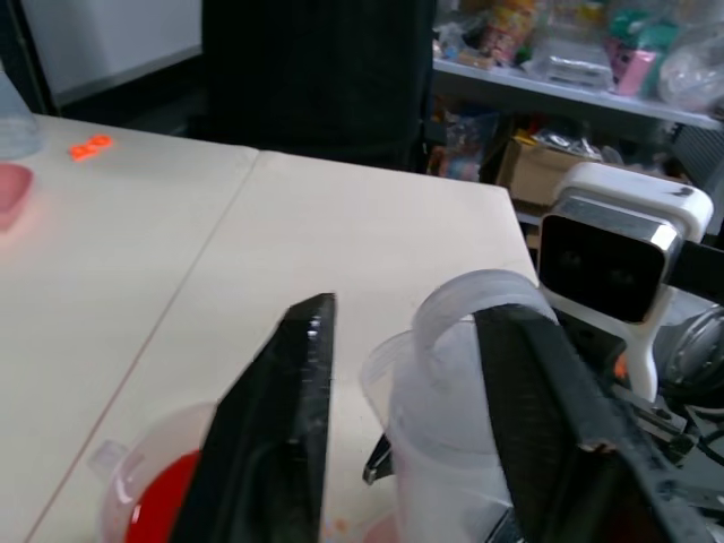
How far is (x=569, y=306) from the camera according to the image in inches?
7.00

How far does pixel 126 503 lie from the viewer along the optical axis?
0.699ft

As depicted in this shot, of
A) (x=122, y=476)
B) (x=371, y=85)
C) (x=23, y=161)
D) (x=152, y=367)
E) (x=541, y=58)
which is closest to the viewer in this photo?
(x=122, y=476)

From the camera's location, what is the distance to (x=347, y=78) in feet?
2.578

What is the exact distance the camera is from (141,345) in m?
0.397

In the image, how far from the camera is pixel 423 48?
0.801 meters

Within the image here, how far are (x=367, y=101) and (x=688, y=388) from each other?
0.688m

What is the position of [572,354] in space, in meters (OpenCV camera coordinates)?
(0.034, 0.013, 0.071)

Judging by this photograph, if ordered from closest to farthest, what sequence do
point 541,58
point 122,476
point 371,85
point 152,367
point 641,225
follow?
point 641,225, point 122,476, point 152,367, point 371,85, point 541,58

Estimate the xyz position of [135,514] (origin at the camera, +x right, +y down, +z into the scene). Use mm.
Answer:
(-112, 120, 217)

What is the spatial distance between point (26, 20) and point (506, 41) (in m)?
1.265

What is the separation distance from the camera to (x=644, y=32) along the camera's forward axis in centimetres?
130.6

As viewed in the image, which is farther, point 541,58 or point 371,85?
point 541,58

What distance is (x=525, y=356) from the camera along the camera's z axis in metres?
0.074

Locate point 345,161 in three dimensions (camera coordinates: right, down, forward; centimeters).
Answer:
(-3.2, -20.5, 83.4)

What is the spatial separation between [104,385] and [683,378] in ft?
1.346

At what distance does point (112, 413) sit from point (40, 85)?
0.917 m

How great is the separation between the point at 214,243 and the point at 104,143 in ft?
0.997

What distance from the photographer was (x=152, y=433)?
0.721 ft

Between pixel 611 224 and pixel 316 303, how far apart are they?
107 millimetres

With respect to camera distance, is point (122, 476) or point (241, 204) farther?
point (241, 204)

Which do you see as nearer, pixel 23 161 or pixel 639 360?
pixel 639 360

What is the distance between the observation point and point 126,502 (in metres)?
0.213
